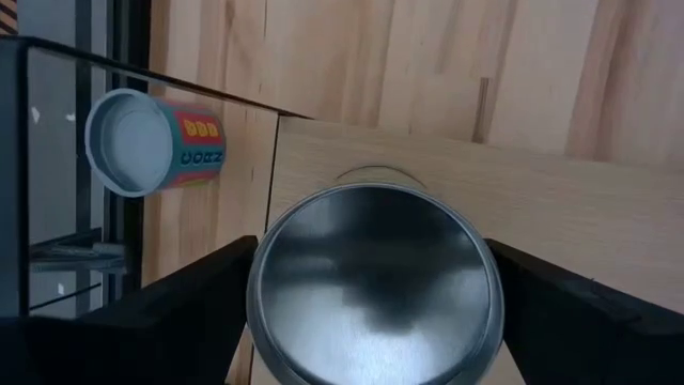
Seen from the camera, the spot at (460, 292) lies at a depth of 8.7 cm.
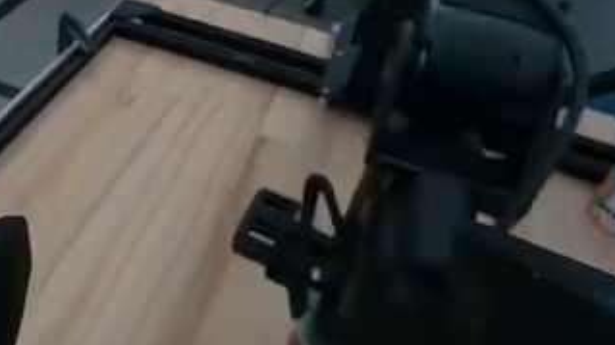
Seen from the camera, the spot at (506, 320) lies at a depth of 10.0 cm.
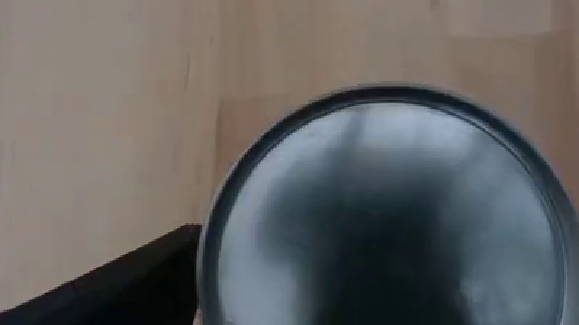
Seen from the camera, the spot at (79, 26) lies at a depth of 20.6 cm.
